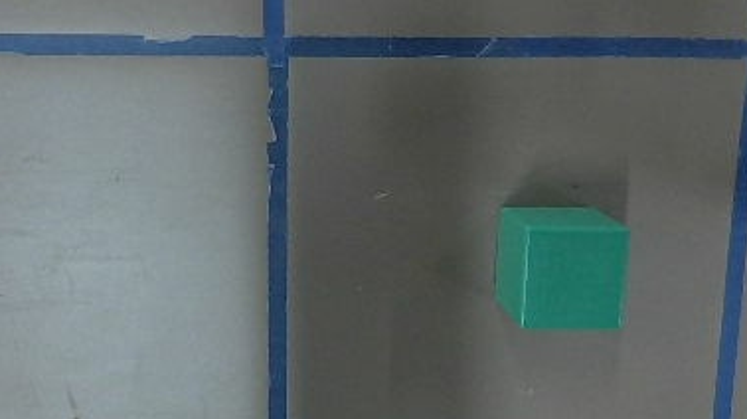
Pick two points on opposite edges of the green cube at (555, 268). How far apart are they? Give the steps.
True size ≈ 6.1 cm
Opposite edges: (497, 268), (625, 268)
Apparent size = 625 - 497 = 128 px
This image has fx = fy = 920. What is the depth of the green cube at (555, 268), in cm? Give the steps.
Depth = focal length * true size / apparent size = 920 * 6.1 / 128 = 43.8 cm
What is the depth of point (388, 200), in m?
0.458
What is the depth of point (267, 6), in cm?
43.6
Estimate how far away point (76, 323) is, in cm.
46.0
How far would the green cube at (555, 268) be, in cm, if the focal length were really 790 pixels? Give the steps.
Depth = focal length * true size / apparent size = 790 * 6.1 / 128 = 37.6 cm
